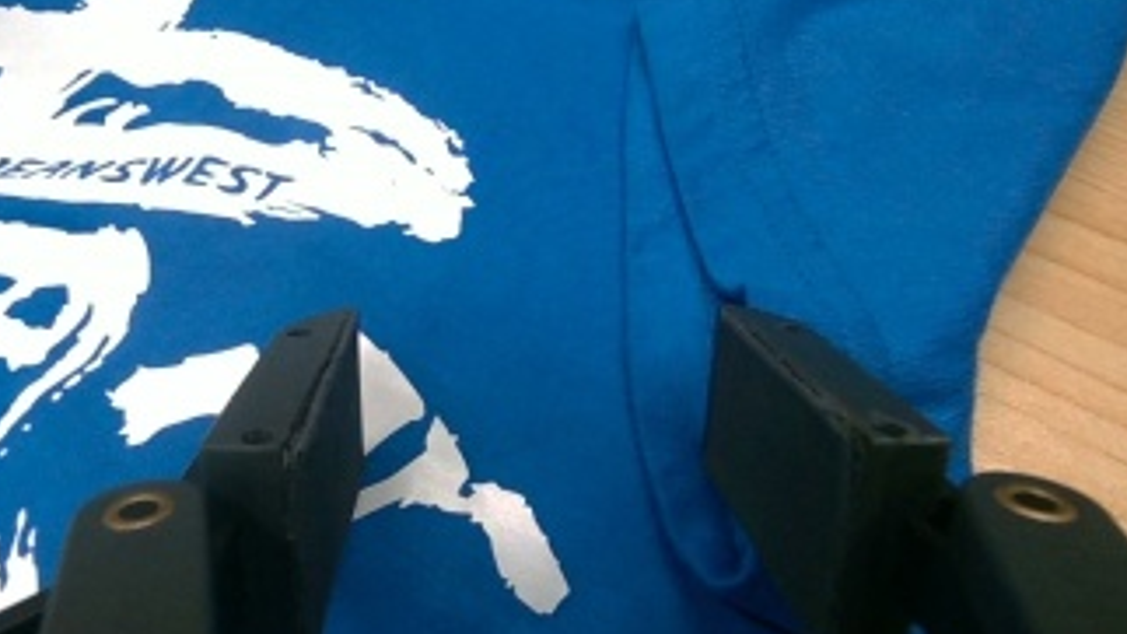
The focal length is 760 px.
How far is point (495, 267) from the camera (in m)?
0.120
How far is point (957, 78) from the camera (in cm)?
12.5
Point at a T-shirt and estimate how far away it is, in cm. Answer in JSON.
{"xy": [138, 124], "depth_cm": 14.1}
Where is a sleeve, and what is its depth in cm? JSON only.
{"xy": [859, 127], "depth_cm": 12.1}
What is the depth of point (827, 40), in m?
0.134
